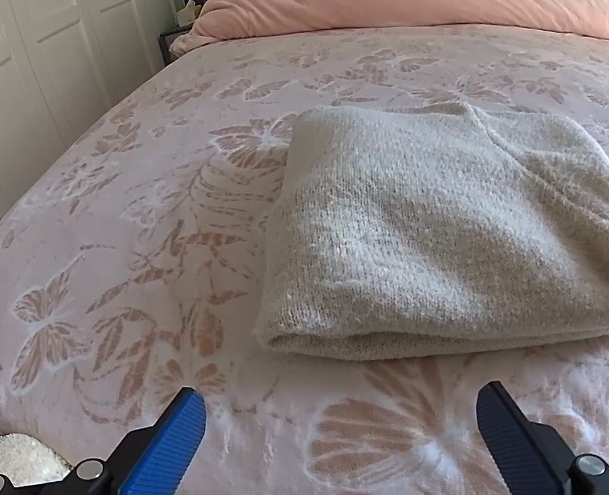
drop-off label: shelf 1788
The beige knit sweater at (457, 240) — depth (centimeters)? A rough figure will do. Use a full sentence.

From the lens, the beige knit sweater at (457, 240) is about 19 cm away.

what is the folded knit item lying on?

it's lying on the pink patterned bedspread.

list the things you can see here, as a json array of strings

["folded beige knit garment", "bed", "pink patterned bedspread", "peach bedding", "white panelled doors", "gripper fingers"]

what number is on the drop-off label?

the drop-off label says shelf 1788.

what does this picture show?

a folded, light beige knit garment lies on a bed with a pink patterned cover, with two gripper fingers at the bottom of the view.

